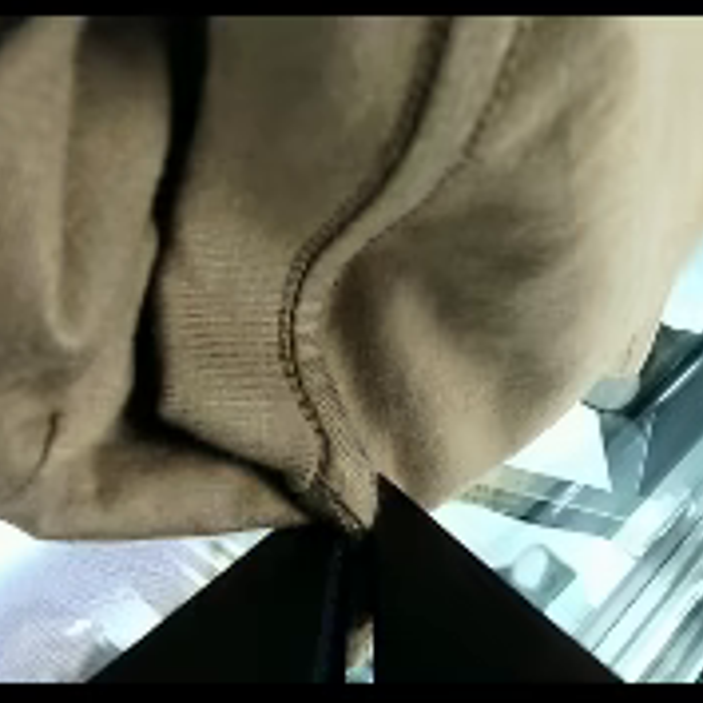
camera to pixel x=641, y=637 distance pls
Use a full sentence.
The distance from the camera to pixel x=641, y=637 is 0.512 meters.
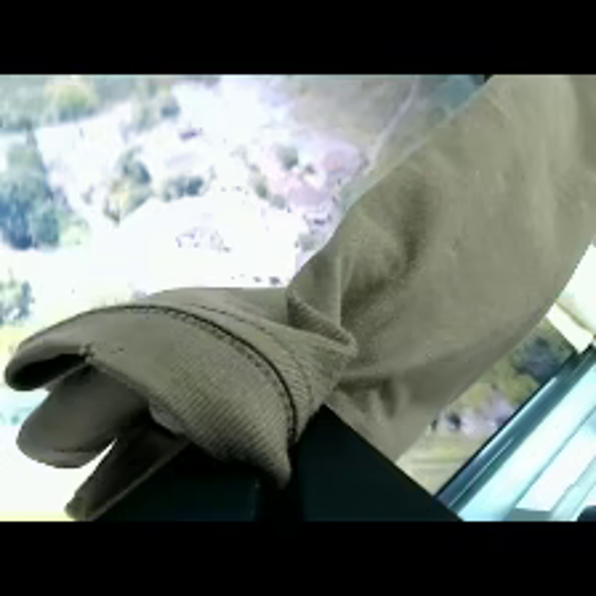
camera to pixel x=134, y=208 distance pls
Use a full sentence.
The distance from the camera to pixel x=134, y=208 is 0.688 meters.
